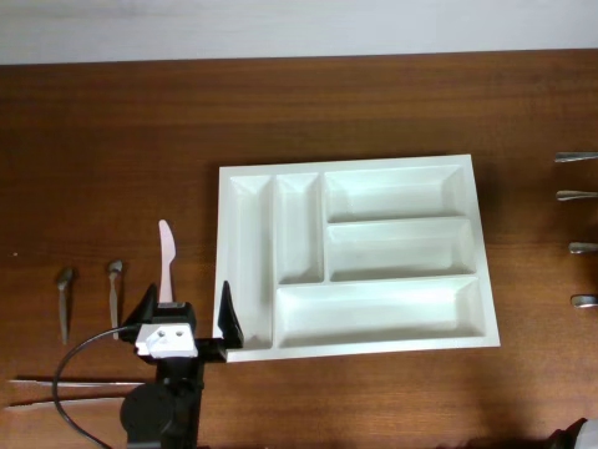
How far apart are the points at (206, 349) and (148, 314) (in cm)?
11.6
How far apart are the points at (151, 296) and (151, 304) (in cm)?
1.3
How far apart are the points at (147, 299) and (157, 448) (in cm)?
22.0
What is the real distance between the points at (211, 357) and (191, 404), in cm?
6.9
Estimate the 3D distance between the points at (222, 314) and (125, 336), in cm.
11.9
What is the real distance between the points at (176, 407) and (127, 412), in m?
0.049
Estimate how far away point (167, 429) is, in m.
0.593
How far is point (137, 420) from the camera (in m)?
0.587
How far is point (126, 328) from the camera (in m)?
0.701
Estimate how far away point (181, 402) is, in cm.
62.2
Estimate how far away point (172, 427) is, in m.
0.600
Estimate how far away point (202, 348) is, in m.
0.690
